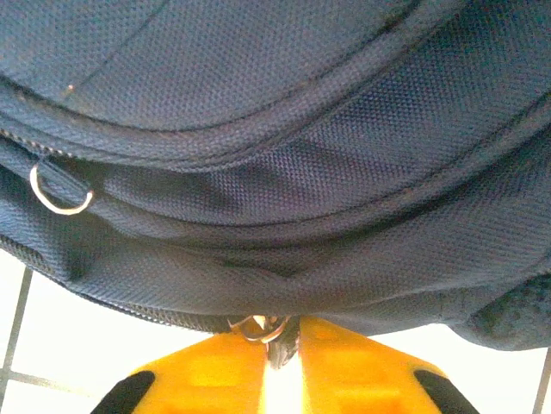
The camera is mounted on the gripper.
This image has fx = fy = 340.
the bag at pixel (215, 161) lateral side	Left.
